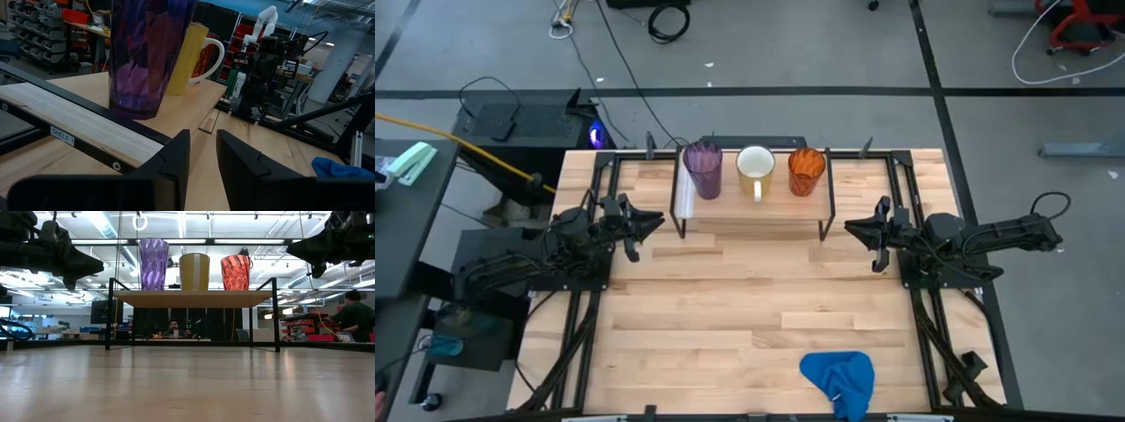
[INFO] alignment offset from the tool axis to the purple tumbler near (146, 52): left: 5.3cm, up: 4.1cm
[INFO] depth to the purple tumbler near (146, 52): 19.3cm
